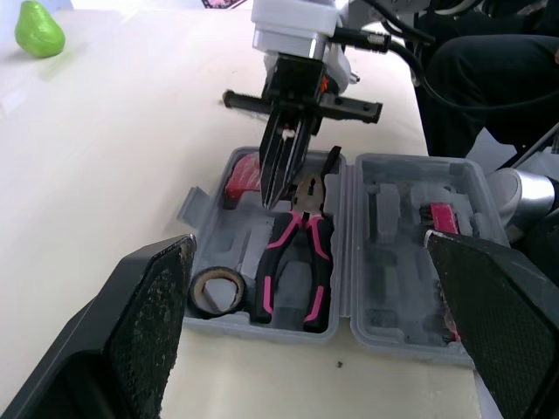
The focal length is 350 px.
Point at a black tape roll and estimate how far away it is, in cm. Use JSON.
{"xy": [216, 272], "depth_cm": 25.2}
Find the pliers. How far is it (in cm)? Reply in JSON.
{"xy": [306, 213], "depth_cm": 29.3}
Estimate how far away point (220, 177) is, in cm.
34.4
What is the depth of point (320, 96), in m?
0.243
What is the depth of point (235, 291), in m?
0.243
